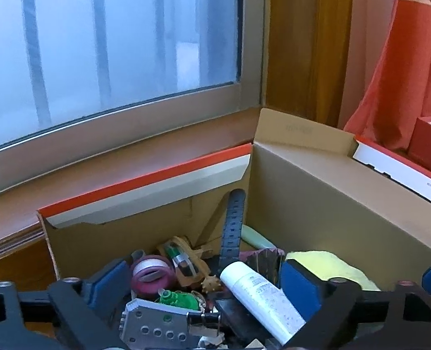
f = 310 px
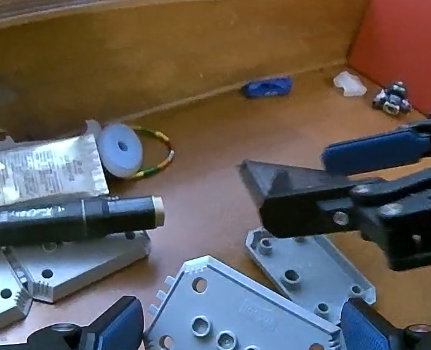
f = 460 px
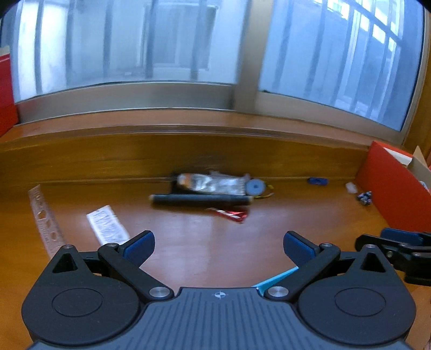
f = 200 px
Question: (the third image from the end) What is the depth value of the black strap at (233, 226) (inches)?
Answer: Approx. 12.5 in.

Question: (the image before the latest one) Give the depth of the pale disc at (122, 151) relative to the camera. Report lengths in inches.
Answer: Approx. 10.7 in.

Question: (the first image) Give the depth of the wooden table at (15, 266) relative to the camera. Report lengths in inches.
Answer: Approx. 9.5 in.

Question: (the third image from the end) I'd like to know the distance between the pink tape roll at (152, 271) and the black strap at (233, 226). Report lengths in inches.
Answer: Approx. 3.7 in.

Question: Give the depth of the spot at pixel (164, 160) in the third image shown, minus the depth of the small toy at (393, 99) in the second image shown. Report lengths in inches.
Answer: -3.0 in.

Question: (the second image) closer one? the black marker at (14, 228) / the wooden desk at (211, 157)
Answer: The black marker.

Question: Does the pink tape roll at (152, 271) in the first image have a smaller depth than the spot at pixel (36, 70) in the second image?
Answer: No.

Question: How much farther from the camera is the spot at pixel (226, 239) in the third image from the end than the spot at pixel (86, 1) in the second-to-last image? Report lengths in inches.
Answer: 2.4 in.

